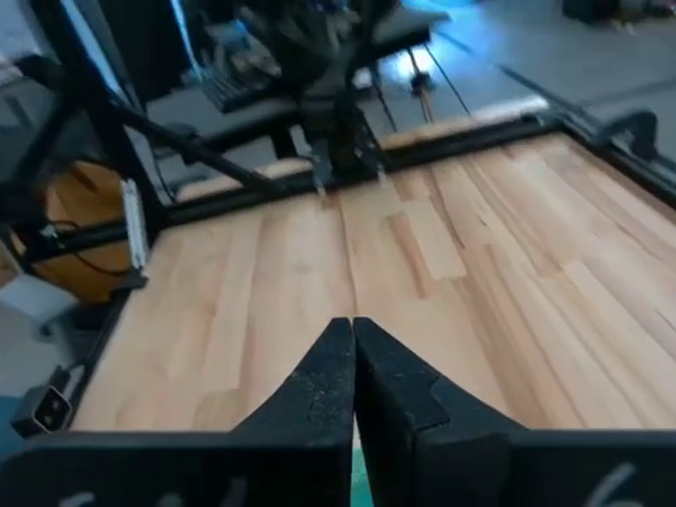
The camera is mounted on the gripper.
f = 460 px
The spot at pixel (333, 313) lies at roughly 54 centimetres from the camera.
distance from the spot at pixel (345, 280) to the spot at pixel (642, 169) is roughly 42 centimetres
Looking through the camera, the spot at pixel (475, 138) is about 82 centimetres away.
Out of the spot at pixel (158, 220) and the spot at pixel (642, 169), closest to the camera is the spot at pixel (642, 169).
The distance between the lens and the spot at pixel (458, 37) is 477 centimetres.
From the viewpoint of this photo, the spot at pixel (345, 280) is 59 centimetres away.
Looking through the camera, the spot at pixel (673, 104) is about 266 centimetres away.
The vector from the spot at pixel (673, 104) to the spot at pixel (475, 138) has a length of 255 centimetres.
